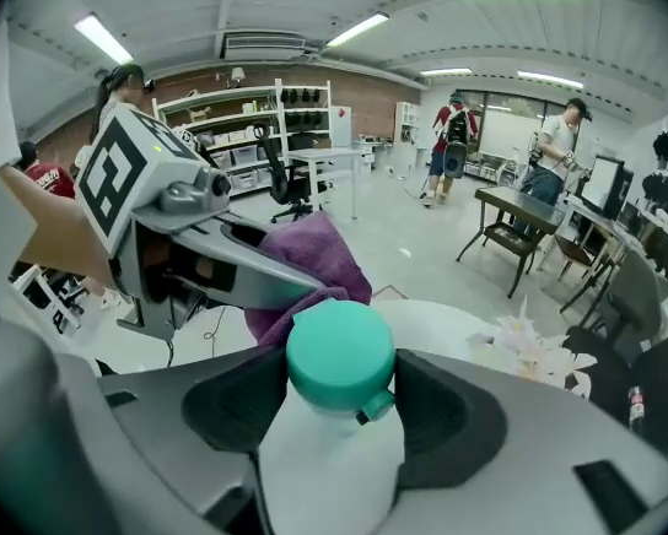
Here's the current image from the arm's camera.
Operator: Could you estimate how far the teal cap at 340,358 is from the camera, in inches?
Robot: It's about 2.9 in away.
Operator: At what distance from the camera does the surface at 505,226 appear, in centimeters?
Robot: That's 130.2 cm.
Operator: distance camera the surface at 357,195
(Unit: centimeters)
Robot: Roughly 293.3 cm from the viewpoint.
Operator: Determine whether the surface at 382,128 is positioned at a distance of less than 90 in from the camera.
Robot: no
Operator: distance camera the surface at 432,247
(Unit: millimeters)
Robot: Its depth is about 1700 mm.
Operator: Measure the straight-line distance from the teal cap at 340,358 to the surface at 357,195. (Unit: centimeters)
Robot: Roughly 313.5 cm.
